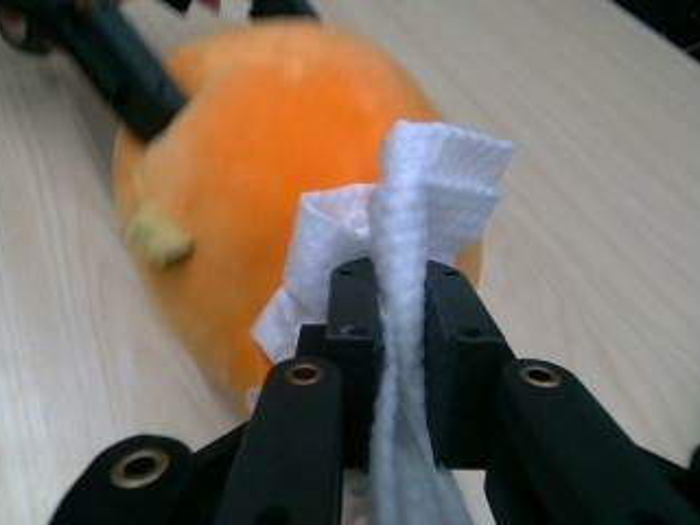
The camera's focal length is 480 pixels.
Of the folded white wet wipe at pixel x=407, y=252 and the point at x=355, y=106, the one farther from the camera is the point at x=355, y=106.
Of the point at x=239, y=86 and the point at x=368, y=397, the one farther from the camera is the point at x=239, y=86.
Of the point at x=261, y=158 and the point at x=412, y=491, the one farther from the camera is the point at x=261, y=158.
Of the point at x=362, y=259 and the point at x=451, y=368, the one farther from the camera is the point at x=362, y=259.
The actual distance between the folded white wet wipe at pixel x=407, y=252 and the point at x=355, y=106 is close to 6 cm.
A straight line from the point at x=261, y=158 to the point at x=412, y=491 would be 9 cm long.
